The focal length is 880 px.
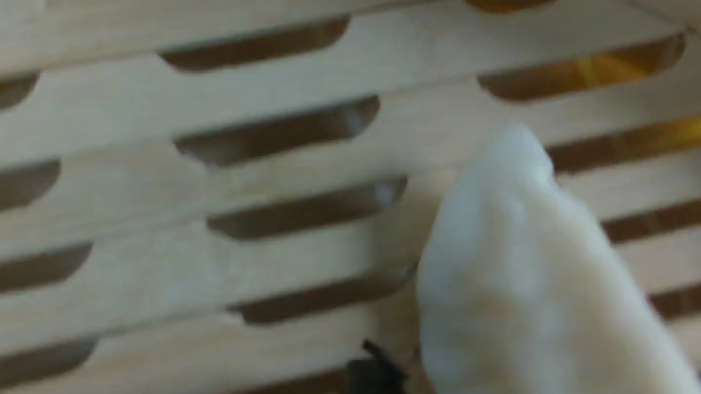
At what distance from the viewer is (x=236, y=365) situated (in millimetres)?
135

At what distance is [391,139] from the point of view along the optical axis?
14.7 centimetres

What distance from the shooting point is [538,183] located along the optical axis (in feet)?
0.428

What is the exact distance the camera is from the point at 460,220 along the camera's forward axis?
0.134m

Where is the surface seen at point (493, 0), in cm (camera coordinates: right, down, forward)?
(2.4, -3.4, 15.4)

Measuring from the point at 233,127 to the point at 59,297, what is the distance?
3.9cm

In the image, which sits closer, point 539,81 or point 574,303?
point 574,303

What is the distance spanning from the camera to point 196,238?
13.7 cm

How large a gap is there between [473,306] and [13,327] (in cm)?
7.0

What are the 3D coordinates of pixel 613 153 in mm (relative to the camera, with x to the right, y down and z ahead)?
(44, -7, 156)

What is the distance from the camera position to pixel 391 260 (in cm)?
14.4

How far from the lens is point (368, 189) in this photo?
14.6 centimetres

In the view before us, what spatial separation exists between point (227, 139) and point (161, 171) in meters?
0.012

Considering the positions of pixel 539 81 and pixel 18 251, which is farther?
pixel 539 81

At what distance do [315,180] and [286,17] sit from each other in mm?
28

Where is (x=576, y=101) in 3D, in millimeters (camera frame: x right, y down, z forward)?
(37, -16, 151)

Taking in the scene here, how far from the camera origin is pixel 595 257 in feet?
0.424

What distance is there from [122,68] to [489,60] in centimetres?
6.1

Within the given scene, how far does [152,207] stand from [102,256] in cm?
1.1

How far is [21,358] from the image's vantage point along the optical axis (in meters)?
0.130
